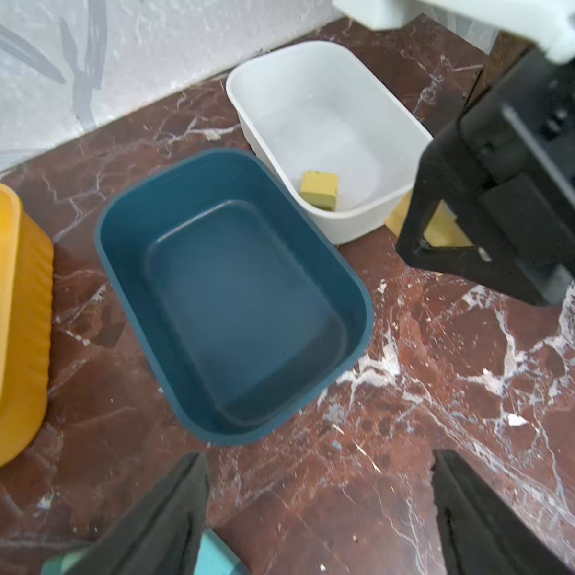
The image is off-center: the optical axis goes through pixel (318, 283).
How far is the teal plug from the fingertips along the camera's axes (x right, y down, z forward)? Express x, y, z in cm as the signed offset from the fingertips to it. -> [-6.8, 12.2, 12.1]
